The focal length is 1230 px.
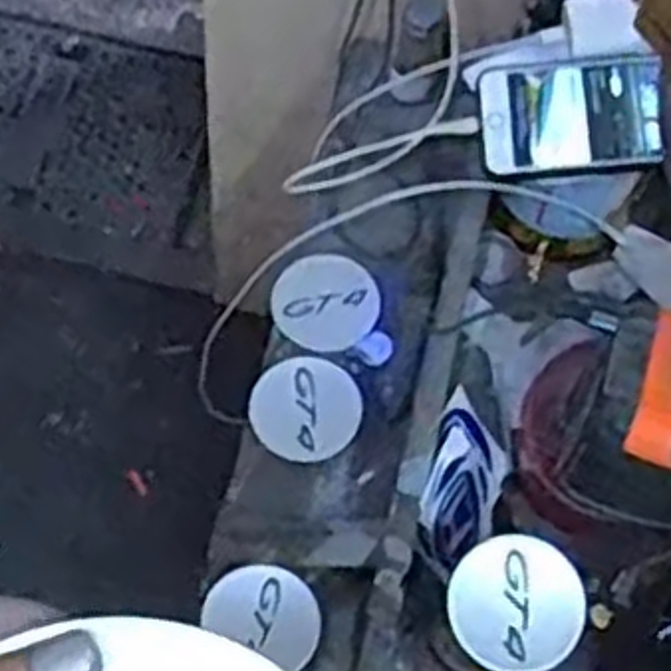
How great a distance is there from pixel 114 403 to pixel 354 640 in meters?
0.725

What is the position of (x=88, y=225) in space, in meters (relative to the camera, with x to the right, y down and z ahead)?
(-0.307, -0.136, 1.531)

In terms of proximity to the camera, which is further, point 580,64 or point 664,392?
point 580,64

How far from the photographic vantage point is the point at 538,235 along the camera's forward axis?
35.37 inches

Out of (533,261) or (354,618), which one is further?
(533,261)

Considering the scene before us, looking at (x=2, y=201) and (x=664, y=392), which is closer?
(x=664, y=392)

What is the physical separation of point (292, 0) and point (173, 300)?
58.3 cm

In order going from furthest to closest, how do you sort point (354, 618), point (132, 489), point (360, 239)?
1. point (132, 489)
2. point (360, 239)
3. point (354, 618)

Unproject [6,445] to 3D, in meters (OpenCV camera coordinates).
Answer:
(-0.388, 0.130, 1.434)

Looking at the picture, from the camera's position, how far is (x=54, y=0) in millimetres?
1676

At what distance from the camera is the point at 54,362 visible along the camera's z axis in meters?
1.465

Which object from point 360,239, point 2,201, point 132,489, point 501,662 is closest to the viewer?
point 501,662

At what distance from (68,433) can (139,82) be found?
0.478 metres

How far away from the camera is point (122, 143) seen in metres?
1.576

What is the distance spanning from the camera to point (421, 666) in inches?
30.80

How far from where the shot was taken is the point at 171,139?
5.139ft

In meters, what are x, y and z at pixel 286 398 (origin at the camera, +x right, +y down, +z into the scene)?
(-0.033, 0.043, 0.843)

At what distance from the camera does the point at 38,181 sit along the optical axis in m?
1.553

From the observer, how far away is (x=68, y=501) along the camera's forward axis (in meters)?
1.405

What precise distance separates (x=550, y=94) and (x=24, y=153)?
94.2 cm

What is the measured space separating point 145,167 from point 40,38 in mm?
245

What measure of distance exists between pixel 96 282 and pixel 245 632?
2.617 ft

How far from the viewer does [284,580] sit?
2.580ft
